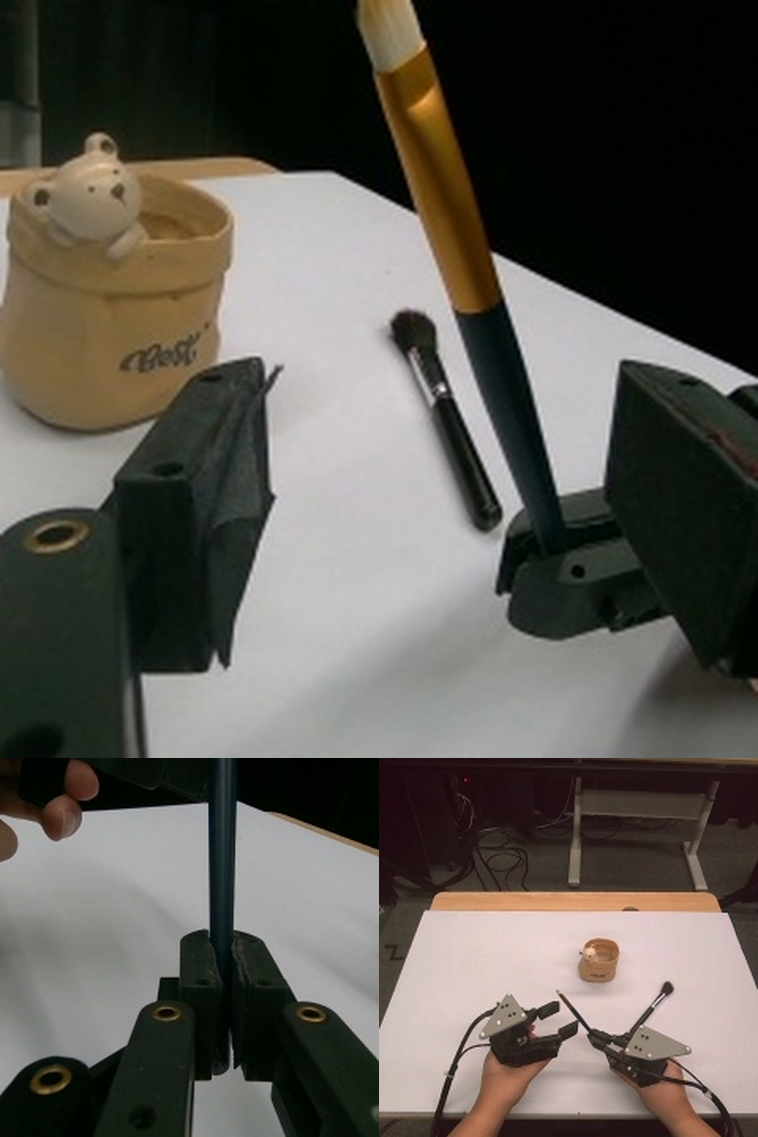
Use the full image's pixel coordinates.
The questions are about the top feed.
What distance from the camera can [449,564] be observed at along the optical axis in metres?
0.247

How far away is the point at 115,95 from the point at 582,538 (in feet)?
6.448

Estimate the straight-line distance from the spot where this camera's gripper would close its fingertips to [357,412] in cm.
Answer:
19.9

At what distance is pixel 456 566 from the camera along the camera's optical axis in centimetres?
24.7

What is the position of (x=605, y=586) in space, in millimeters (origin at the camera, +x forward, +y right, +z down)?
(142, 47, 43)

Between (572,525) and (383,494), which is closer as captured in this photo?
(572,525)

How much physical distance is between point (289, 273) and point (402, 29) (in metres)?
0.352

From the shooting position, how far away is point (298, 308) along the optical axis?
1.260 ft

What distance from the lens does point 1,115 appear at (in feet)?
5.123

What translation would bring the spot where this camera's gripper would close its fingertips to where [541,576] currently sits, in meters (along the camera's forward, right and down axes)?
(0.029, 0.025, 0.033)

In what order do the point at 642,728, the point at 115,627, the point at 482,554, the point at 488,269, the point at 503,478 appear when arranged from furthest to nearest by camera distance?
the point at 503,478 > the point at 482,554 > the point at 642,728 > the point at 488,269 > the point at 115,627

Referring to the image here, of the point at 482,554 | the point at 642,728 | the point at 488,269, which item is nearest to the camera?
the point at 488,269

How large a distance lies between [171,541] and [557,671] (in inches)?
7.21

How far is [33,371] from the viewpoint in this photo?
0.791 feet

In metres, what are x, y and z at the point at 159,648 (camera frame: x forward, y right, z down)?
(0.075, -0.024, 0.030)

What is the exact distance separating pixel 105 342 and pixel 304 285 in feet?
0.614

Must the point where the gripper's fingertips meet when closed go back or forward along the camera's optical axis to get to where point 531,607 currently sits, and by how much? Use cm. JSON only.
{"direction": "forward", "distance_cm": 3.5}

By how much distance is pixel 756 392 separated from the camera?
0.607 feet

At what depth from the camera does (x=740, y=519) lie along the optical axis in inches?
2.86

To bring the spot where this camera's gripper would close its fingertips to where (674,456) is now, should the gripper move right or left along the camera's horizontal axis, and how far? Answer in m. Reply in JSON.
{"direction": "right", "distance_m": 0.028}

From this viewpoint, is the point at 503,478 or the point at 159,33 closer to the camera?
the point at 503,478

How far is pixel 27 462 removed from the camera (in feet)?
0.776

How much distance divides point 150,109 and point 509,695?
2.000 meters

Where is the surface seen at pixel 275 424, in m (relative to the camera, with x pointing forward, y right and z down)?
(0.290, -0.043, 0.019)

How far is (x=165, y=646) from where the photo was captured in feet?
0.247

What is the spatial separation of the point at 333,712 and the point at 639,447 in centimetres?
13.4
